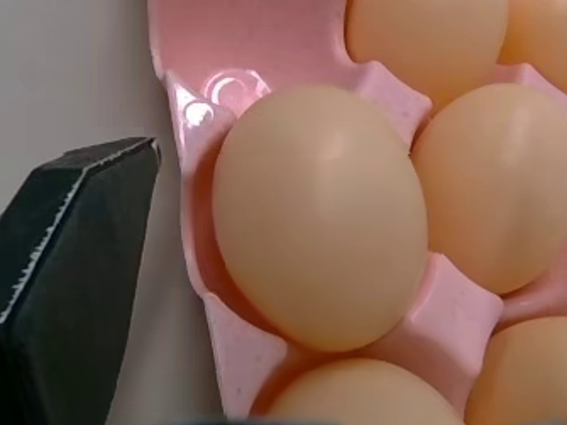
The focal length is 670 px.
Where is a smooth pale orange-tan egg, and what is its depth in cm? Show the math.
Pixel: (320, 219)
Edges: (278, 91), (362, 343)
Span in pixels = √((362 - 278)² + (343 - 91)²) = 266 px
True span ≈ 4.7 cm
Distance from the camera = focal length × true span / span in pixels = 670 × 4.7 / 266 = 11.8 cm
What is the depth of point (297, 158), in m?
0.113
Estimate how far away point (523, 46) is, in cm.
17.0
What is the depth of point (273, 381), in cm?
11.0
